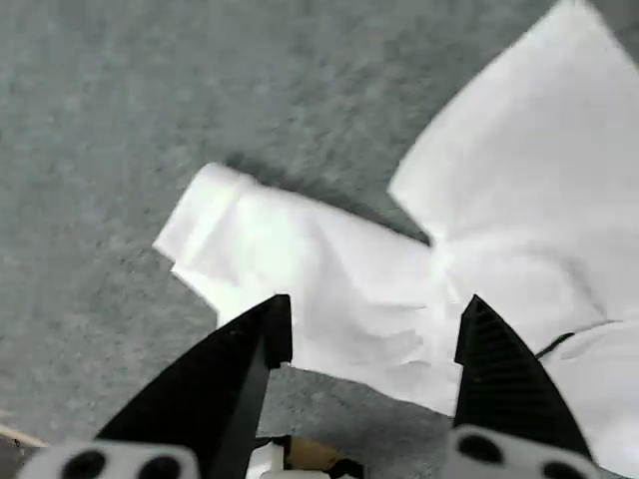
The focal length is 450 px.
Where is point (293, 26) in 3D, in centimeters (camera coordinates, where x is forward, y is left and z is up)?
(17.9, 0.6, 8.2)

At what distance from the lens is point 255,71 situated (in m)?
0.186

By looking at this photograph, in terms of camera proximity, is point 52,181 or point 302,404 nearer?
point 52,181

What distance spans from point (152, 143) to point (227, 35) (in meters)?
0.055

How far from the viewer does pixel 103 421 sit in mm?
265

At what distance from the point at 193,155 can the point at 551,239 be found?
0.166 metres

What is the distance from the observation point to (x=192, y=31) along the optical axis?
0.588 feet

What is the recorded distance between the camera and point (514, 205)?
20.5 centimetres

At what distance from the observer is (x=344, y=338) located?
0.750 ft

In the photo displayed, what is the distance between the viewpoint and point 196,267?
0.214 m

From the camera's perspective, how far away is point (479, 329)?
11.0 centimetres

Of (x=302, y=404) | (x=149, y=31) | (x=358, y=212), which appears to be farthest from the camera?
(x=302, y=404)

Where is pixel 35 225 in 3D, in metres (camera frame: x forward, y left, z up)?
(0.212, 0.126, 0.005)

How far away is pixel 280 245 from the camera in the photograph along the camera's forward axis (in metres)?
0.209

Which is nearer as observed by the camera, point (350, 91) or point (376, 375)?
point (350, 91)

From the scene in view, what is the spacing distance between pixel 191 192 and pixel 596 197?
0.182m

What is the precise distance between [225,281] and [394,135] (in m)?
0.104

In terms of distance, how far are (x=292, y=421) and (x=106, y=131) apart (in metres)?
0.183

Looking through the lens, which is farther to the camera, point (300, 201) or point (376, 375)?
point (376, 375)

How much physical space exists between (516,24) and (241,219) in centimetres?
13.8

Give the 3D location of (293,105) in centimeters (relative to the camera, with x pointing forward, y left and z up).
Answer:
(19.1, 0.6, 5.5)

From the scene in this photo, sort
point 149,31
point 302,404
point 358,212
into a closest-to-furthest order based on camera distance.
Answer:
point 149,31 < point 358,212 < point 302,404

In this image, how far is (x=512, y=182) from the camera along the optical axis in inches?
7.99
